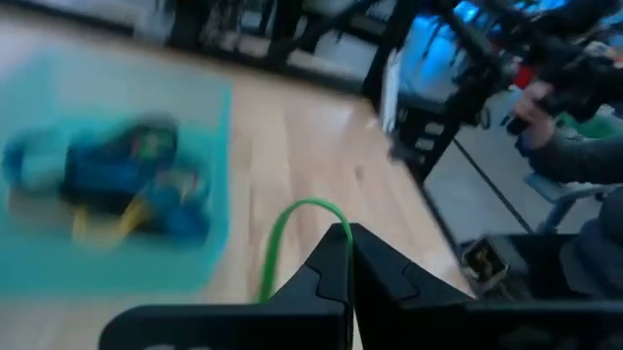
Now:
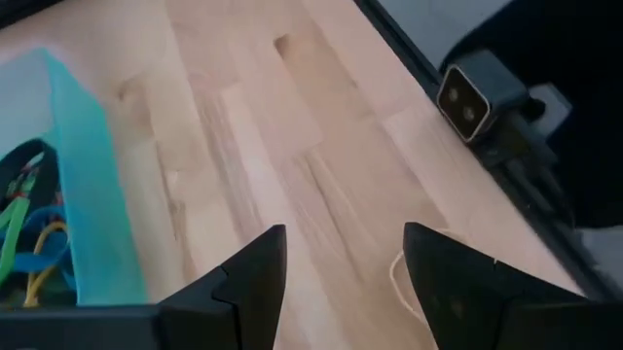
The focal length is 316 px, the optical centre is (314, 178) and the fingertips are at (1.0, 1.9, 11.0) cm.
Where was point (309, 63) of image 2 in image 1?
[376, 193]
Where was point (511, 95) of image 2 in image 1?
[520, 267]
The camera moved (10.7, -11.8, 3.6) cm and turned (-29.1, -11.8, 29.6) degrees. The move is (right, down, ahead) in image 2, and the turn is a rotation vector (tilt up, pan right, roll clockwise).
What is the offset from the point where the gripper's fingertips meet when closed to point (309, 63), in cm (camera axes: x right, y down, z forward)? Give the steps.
Match in image 1: (376, 193)
Lens distortion: small
With the camera's turn undone = (376, 193) rotated by (29.1, 11.8, -29.6) degrees = (412, -39)
Parallax in x = 412 - 309 = 103 px
Pixels from centre = 412 - 314 = 98 px
Depth = (focal length * move right - pixels from centre * move ahead) / parallax = (316 * 10.7 - 98 * 3.6) / 103 = (3381.2 - 352.8) / 103 = 3028.4 / 103 = 29.4 cm
Right of the camera = (x - centre x) * depth / focal length = (309 - 314) * 29.4 / 316 = -0.5 cm
Down from the camera = (y - centre y) * depth / focal length = (63 - 178) * 29.4 / 316 = -10.7 cm
From the fingertips = (right, down, depth) - fingertips = (-0.5, -10.7, 29.4) - (1.0, 1.9, 11.0) = (-1.5, -12.6, 18.4) cm
Is that point where the fingertips would close? no
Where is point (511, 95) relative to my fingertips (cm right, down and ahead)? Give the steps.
Match in image 1: (520, 267)
Lens distortion: small
With the camera's turn undone = (520, 267) rotated by (29.1, 11.8, -29.6) degrees = (628, -58)
Parallax in y = -58 - 95 = -153 px
Pixels from centre = -58 - 178 = -236 px
Depth = (focal length * move down - pixels from centre * move ahead) / parallax = (316 * (-11.8) - (-236) * 3.6) / (-153) = (-3728.8 - (-849.6)) / (-153) = -2879.2 / (-153) = 18.8 cm
Right of the camera: about 11.9 cm
Down from the camera: about -5.0 cm
From the fingertips = (right, down, depth) - fingertips = (11.9, -5.0, 18.8) - (1.0, 1.9, 11.0) = (10.9, -6.9, 7.8) cm
Is that point where the fingertips would close? no
